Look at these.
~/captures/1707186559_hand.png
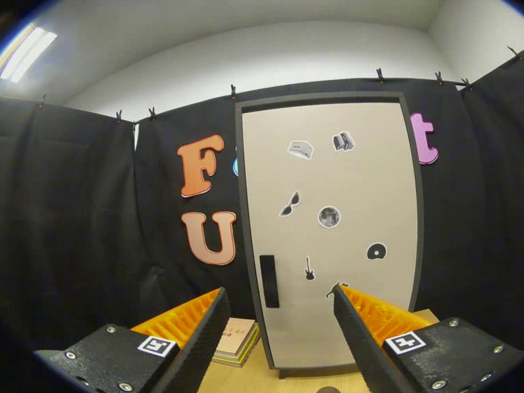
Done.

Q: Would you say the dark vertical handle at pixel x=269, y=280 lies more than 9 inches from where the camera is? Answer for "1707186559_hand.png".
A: Yes
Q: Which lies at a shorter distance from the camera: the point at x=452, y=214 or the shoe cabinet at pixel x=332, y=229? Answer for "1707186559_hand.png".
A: The shoe cabinet at pixel x=332, y=229
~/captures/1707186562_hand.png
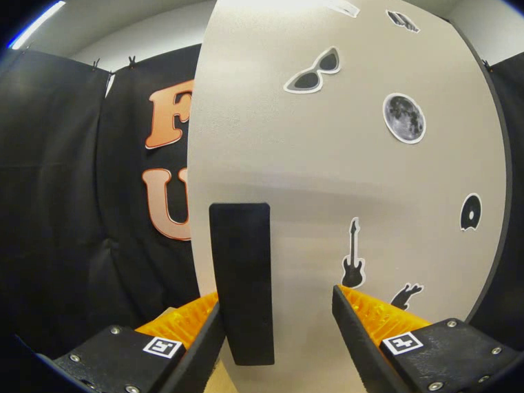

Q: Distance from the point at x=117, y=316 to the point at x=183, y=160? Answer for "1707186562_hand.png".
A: Approx. 32.9 inches
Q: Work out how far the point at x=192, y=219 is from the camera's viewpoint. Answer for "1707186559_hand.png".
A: Approx. 43.1 inches
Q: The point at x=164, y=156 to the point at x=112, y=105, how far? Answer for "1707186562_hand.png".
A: Approx. 20.5 inches
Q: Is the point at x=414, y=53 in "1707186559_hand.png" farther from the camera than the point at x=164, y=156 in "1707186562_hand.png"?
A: Yes
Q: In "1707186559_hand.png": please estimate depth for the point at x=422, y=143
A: Approx. 35.9 inches
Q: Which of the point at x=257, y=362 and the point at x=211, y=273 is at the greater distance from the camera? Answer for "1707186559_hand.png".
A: The point at x=211, y=273
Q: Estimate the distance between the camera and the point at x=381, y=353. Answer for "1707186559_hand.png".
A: Approx. 2.4 inches
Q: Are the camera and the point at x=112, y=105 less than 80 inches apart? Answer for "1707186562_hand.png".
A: Yes
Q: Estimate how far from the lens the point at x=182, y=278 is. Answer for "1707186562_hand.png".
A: Approx. 29.5 inches
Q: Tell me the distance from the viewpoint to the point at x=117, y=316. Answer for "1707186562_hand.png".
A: Approx. 27.5 inches
